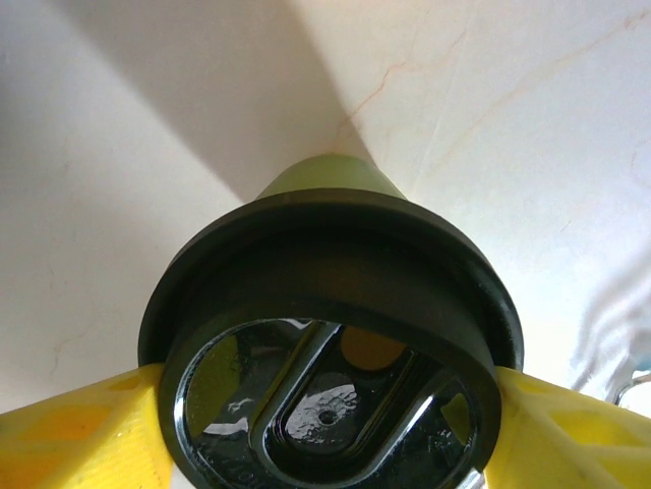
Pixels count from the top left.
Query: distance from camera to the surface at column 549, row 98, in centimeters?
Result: roughly 17 cm
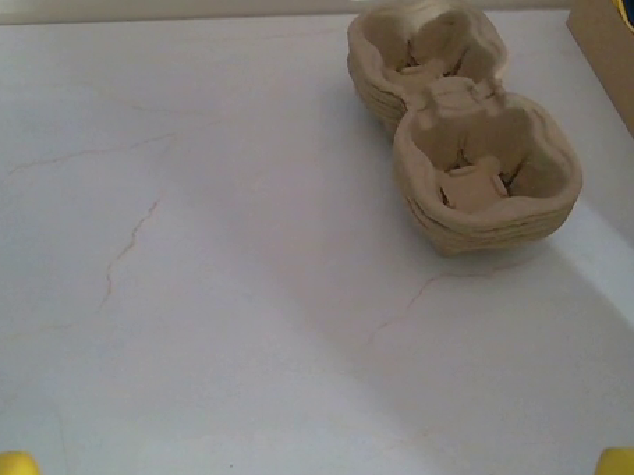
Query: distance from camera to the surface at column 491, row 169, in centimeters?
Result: roughly 39 cm
